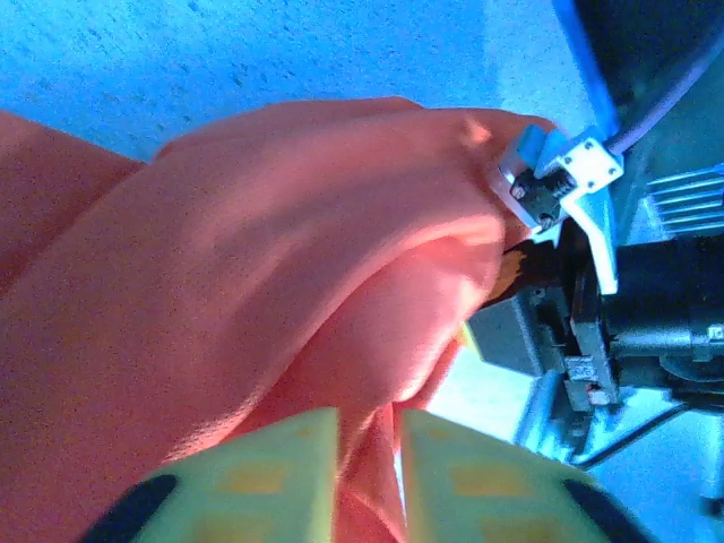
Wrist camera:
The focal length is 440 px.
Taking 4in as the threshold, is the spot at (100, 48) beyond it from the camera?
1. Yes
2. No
1

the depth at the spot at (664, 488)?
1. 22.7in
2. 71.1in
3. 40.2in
1

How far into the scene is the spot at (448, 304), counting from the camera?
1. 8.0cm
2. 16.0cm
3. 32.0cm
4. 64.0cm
2

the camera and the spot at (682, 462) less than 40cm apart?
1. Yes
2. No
2

